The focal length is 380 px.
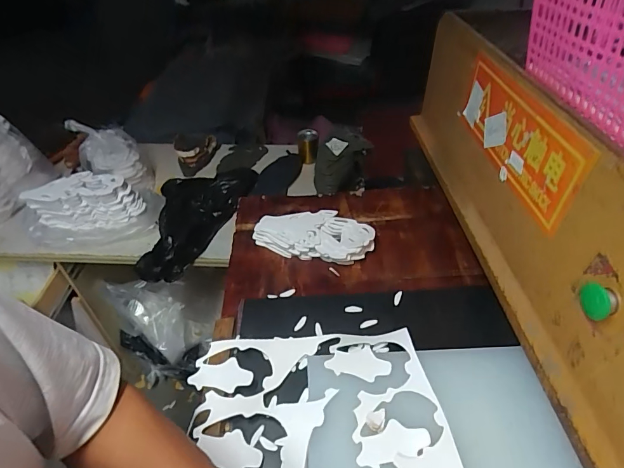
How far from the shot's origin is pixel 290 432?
0.525m

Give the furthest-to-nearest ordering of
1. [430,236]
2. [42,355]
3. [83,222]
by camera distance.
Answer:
1. [83,222]
2. [430,236]
3. [42,355]

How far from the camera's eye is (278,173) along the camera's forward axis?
48.70 inches

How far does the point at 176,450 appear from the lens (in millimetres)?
344

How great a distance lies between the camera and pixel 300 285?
0.738 metres

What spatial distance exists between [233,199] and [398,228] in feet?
1.602

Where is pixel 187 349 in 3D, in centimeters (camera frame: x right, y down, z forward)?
(-41.4, 38.5, 128.4)

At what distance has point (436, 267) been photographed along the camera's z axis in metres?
0.739

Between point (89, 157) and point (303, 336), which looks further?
point (89, 157)

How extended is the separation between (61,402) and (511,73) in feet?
2.184

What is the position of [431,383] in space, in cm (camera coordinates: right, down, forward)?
(17.9, 22.4, 57.0)

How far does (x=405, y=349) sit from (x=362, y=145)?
2.084 ft

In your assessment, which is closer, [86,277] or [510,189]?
[510,189]

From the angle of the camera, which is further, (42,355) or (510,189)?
(510,189)

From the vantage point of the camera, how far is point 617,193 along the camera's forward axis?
0.394 m

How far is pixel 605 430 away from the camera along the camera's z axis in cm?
41.5

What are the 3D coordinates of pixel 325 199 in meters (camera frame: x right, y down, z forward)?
(0.034, -0.082, 0.920)

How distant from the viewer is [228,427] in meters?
0.538

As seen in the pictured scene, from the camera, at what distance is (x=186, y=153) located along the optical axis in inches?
49.39

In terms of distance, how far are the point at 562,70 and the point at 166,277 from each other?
33.78 inches

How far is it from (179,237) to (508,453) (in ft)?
2.850

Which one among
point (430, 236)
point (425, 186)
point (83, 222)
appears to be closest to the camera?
point (430, 236)

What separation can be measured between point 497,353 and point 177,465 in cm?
46.2
